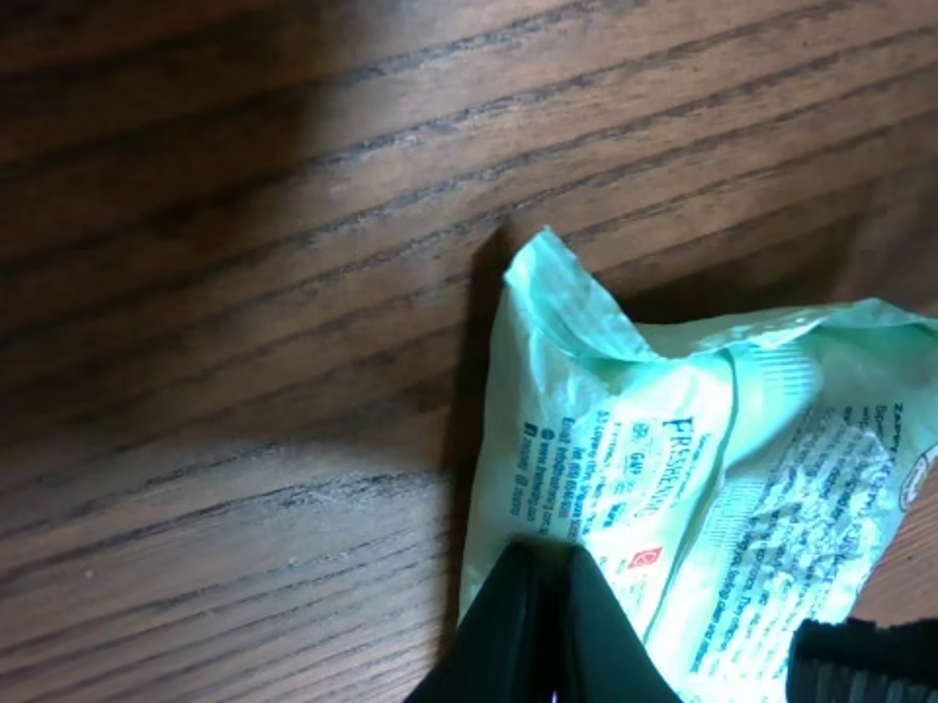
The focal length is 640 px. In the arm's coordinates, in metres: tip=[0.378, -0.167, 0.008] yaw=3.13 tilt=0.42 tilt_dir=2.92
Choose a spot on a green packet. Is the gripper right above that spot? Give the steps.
Green packet: at (710, 448)
Going straight down, the gripper lands at: (500, 501)
Gap right in the picture ≈ 0.027 m
Gap up in the picture ≈ 0.018 m
Picture right, in the arm's axes = (cos(yaw), sin(yaw)) = (cos(3.13), sin(3.13)) = (-1.000, 0.012)
Picture up, in the arm's axes = (-sin(yaw), cos(yaw)) = (-0.012, -1.000)
Move = gap right × picture right + gap up × picture up = 0.027 × (-1.000, 0.012) + 0.018 × (-0.012, -1.000) = (-0.027, -0.018) m
Goal = tip + move = (0.378, -0.167) + (-0.027, -0.018) = (0.351, -0.185) m
Length of the move = √((-0.027)² + (-0.018)²) = 0.032 m
Lined up (within 0.02 m)? 0.032 ≥ 0.02, so no
